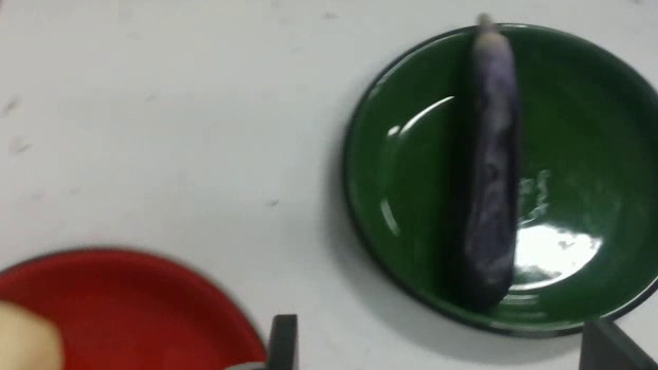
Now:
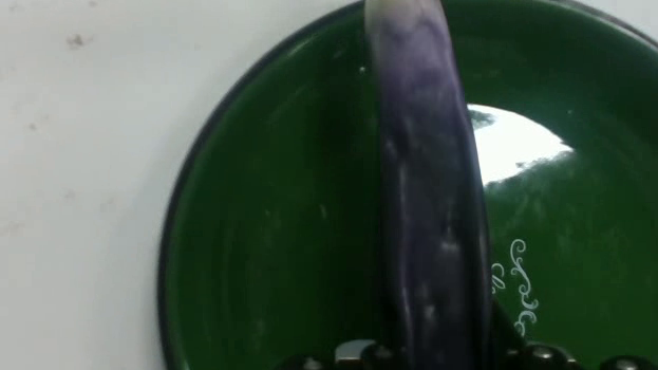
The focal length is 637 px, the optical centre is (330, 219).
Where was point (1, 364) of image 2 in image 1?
[239, 152]
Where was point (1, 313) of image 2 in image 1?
[246, 127]
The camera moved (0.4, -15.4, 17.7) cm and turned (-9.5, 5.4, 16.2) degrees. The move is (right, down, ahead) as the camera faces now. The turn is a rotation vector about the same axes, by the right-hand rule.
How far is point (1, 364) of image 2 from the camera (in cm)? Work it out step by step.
Same point in image 1: (239, 152)
Lens distortion: small
Without the rotation = (239, 152) rotated by (9.5, -5.4, -16.2) degrees = (143, 80)
Shift in y = 80 - 364 = -284 px
Pixels from centre = 80 - 219 = -139 px
Depth = (focal length * move down - pixels from centre * move ahead) / shift = (637 * (-15.4) - (-139) * 17.7) / (-284) = (-9809.8 - (-2460.3)) / (-284) = -7349.5 / (-284) = 25.9 cm
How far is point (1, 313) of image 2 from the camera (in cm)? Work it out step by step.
Same point in image 1: (246, 127)
Lens distortion: small
Without the rotation = (246, 127) rotated by (9.5, -5.4, -16.2) degrees = (141, 52)
Shift in y = 52 - 313 = -261 px
Pixels from centre = 52 - 219 = -167 px
Depth = (focal length * move down - pixels from centre * move ahead) / shift = (637 * (-15.4) - (-167) * 17.7) / (-261) = (-9809.8 - (-2955.9)) / (-261) = -6853.9 / (-261) = 26.3 cm
